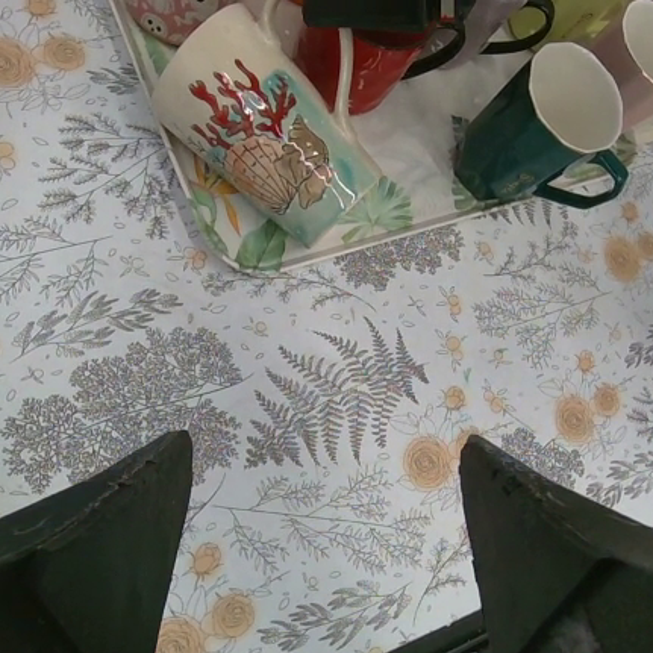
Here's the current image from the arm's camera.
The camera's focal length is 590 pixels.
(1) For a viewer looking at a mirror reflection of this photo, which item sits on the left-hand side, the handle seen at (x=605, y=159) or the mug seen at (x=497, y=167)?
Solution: the handle
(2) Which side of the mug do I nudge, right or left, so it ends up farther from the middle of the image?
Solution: left
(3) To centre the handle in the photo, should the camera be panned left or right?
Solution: right
